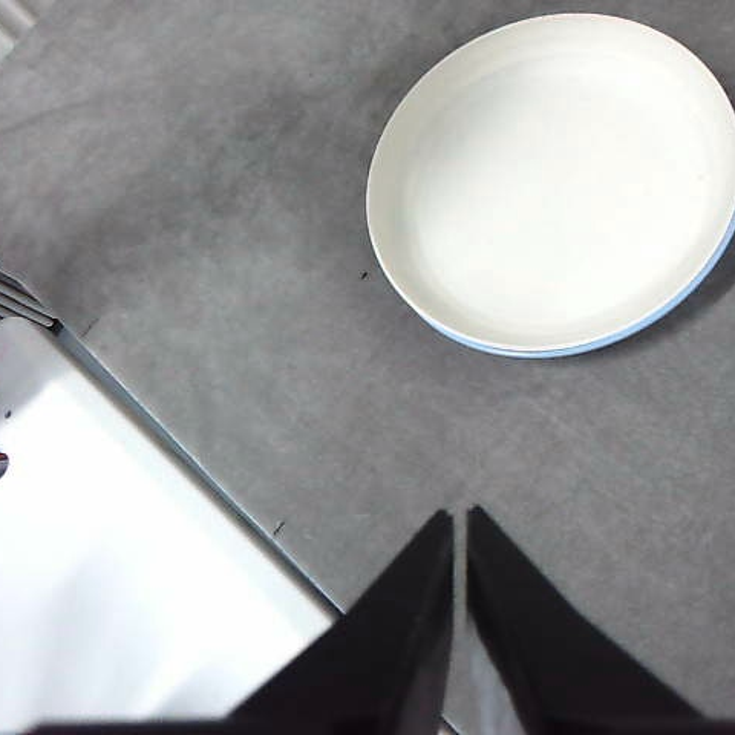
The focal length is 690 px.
depth from camera for the white plate at (558, 175)
(A) 402 millimetres
(B) 766 millimetres
(C) 211 millimetres
(D) 1461 millimetres
Answer: A
I'm curious how wide the white plate at (558, 175) is.
(A) 201 millimetres
(B) 289 millimetres
Answer: A
